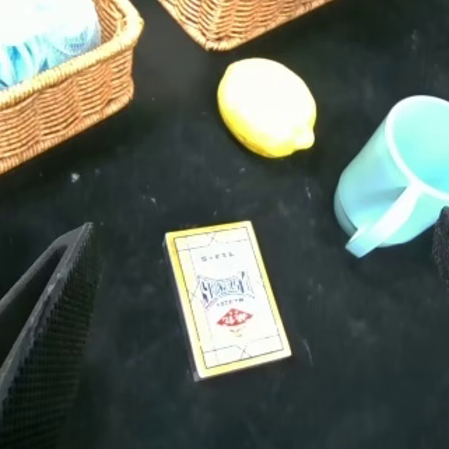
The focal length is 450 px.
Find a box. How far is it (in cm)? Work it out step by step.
Position in the image: (227, 300)
Endpoints: (212, 227), (244, 369)
Span in the image = √((244 − 212)² + (369 − 227)²) = 146 px
Physical span ≈ 9.7 cm
Depth = focal length × physical span / span in the image = 450 × 9.7 / 146 = 29.9 cm
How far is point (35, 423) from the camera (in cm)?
8.0
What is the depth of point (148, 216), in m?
0.32
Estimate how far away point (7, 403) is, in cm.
7.1
